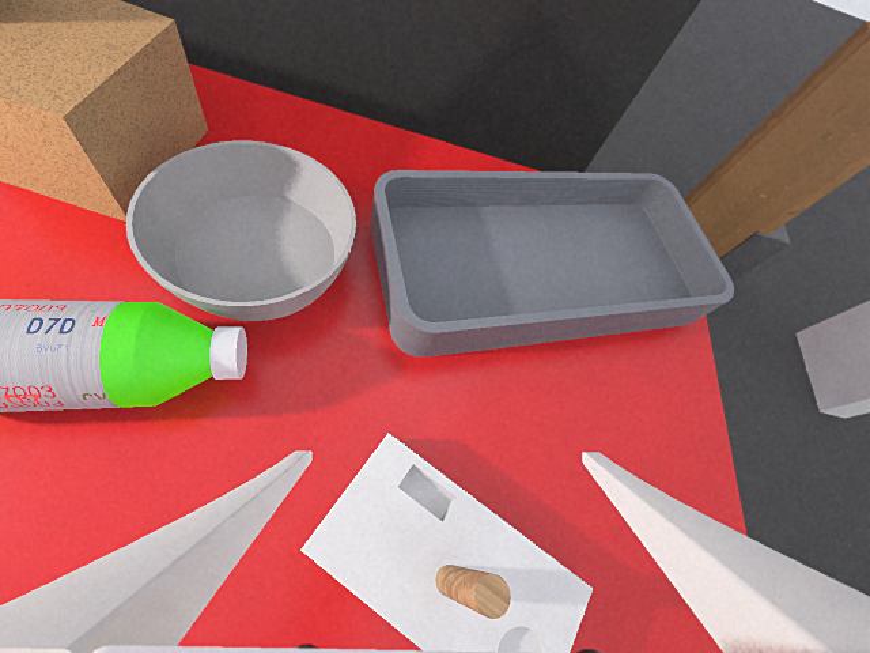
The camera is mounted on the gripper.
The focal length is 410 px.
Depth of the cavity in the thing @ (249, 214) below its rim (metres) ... 0.04 m
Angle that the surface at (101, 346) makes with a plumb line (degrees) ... 75 deg
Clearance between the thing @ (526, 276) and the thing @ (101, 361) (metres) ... 0.09 m
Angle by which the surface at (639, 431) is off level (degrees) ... 0 deg
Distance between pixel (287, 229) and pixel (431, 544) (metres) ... 0.24 m
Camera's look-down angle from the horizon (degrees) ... 60 deg
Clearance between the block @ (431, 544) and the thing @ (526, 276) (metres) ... 0.06 m
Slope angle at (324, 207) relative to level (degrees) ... 70 deg
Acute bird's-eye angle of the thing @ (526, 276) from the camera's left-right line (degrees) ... 13 deg
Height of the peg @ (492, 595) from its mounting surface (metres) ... 0.07 m
